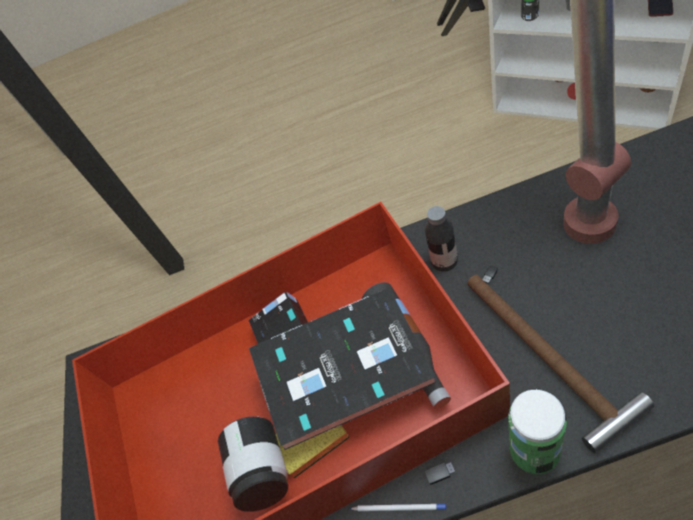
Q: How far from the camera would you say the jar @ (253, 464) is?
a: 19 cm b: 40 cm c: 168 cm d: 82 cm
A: d
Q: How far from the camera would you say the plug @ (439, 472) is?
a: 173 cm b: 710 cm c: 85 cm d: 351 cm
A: c
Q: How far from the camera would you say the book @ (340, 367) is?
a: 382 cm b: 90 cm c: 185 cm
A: b
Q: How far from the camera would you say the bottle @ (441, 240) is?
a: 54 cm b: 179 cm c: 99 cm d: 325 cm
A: c
